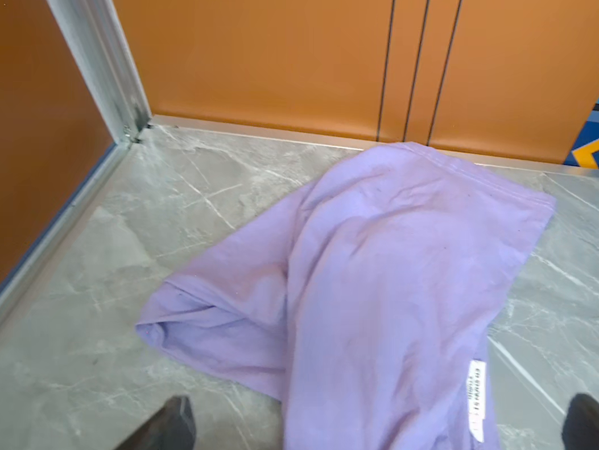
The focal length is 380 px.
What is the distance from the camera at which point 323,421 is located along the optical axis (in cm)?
28.1

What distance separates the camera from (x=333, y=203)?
1.307ft

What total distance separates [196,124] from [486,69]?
0.38 metres

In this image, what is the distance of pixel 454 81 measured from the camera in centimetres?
44.4

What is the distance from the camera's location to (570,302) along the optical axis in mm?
342

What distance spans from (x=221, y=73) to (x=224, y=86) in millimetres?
18

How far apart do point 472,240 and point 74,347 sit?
35.4 centimetres

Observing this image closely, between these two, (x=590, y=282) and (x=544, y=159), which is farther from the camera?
(x=544, y=159)

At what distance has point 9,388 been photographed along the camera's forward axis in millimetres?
348

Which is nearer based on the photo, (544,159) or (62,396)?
(62,396)

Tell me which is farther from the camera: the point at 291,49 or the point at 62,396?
the point at 291,49

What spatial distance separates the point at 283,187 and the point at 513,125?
31.7 cm

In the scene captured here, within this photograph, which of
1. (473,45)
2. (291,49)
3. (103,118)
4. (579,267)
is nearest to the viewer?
(579,267)

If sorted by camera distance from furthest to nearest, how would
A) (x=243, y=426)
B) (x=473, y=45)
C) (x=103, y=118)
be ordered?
1. (x=103, y=118)
2. (x=473, y=45)
3. (x=243, y=426)

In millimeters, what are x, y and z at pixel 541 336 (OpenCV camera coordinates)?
(227, 99, 325)

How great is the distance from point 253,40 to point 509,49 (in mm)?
307

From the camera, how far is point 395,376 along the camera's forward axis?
0.29 m

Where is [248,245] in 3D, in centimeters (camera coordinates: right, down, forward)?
(-4.6, 1.7, 40.6)

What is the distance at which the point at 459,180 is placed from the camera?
42.8 centimetres

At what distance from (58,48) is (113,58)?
58mm

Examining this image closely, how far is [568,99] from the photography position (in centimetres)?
42.1

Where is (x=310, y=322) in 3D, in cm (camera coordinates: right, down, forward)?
(1.2, 7.1, 31.3)

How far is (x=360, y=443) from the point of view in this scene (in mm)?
273
